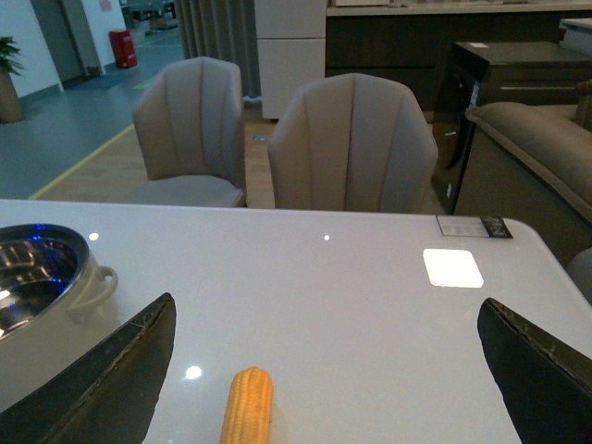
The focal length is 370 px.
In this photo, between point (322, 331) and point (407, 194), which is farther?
point (407, 194)

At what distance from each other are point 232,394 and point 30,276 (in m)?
0.340

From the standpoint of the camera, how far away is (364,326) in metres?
0.543

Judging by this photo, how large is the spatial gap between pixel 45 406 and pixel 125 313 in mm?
544

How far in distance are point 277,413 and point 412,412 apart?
0.159m

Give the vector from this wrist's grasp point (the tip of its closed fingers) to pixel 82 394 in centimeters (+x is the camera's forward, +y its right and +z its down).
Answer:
(-3.6, -4.6, 0.7)

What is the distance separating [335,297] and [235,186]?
0.916 meters

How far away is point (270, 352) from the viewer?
1.641 ft

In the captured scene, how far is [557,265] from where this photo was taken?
25.94 inches

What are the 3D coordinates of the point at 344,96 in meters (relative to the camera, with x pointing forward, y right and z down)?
(0.996, 0.131, -0.352)

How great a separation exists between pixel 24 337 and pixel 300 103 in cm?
81.5

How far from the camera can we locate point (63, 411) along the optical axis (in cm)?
6.1

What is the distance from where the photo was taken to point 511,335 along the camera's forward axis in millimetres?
86

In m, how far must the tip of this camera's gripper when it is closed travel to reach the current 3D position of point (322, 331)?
0.454

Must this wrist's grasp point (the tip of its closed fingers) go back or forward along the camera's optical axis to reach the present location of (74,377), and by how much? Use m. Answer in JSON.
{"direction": "back", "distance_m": 0.032}

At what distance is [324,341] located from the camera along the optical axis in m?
0.517

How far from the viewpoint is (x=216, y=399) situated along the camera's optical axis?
437 millimetres

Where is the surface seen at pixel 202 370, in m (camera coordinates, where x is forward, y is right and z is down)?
(0.474, -0.121, 0.186)

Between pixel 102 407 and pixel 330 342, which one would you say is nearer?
pixel 102 407

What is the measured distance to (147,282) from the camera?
0.619 m

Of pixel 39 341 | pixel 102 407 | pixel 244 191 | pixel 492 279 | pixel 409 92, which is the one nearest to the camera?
pixel 102 407

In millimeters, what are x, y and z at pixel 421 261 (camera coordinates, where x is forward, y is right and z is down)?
(671, 228, 64)

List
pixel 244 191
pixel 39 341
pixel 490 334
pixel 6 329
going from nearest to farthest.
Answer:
pixel 490 334
pixel 39 341
pixel 6 329
pixel 244 191

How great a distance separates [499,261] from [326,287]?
328mm

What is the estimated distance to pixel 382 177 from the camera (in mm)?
1025

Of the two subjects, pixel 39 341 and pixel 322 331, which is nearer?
pixel 39 341

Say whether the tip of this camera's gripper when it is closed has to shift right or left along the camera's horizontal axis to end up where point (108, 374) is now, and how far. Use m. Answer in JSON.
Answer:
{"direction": "left", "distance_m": 0.044}
